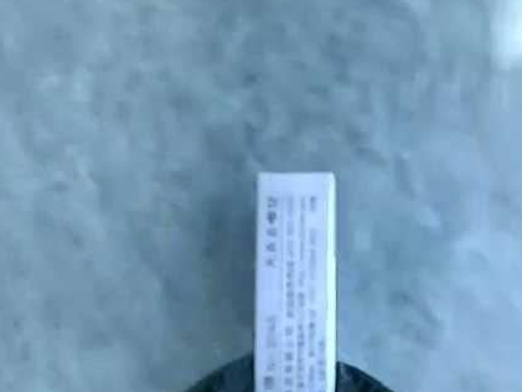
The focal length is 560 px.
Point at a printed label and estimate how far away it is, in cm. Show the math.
Position in the image: (295, 309)
Edge pixels: (254, 327), (335, 328)
Apparent span = sqrt((335 - 254)**2 + (328 - 327)**2) = 81 px
Actual span ~ 1.6 cm
Distance from the camera = focal length * actual span / apparent span = 560 * 1.6 / 81 = 11.1 cm
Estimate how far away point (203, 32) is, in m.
0.126
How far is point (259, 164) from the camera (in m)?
0.129
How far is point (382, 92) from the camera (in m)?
0.127
